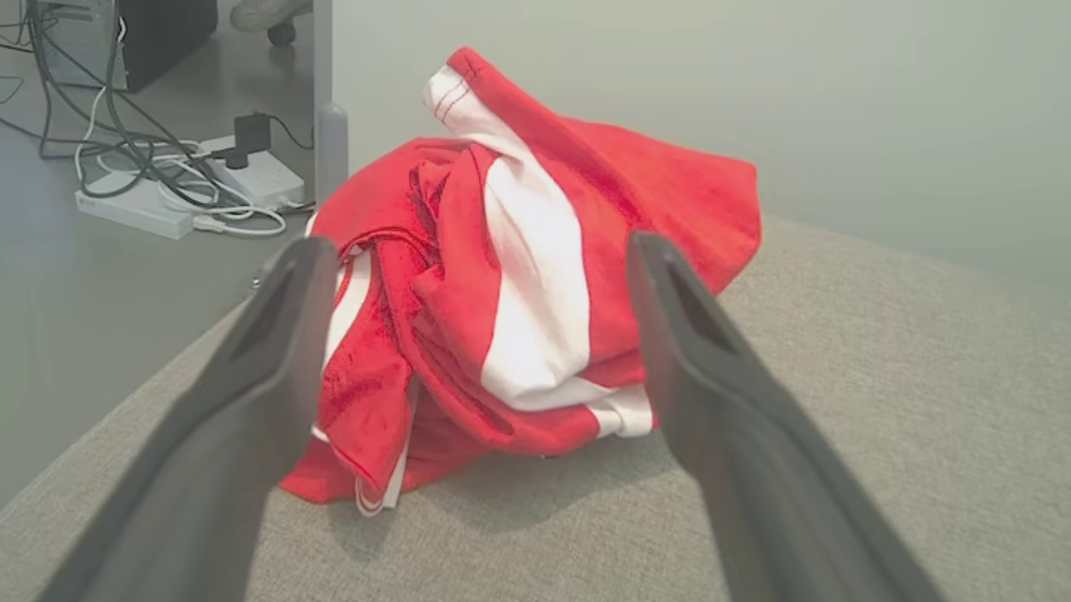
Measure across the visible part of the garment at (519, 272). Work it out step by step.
Actual span ≈ 15.0 cm
Endpoints: (435, 477), (581, 122)
Apparent span = √((581 - 435)² + (477 - 122)²) = 384 px
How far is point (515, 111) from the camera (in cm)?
30.2
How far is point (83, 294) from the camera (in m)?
0.98
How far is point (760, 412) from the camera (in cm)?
7.3
